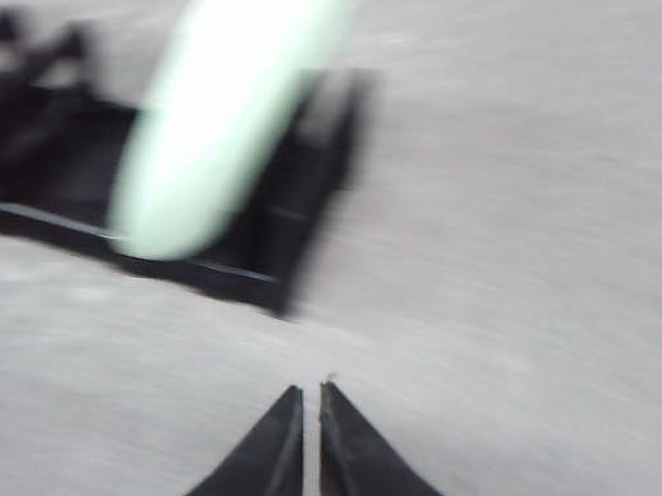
distance from camera to the point at column 88, row 478 (cm)? Tell me briefly.
Answer: Somewhere near 24.1cm.
distance from camera to the point at column 538, row 5 (cm)? Tell me briefly.
Answer: Somewhere near 53.8cm.
distance from camera to the point at column 45, row 345 (cm)? Tell me briefly.
Answer: Somewhere near 28.2cm.
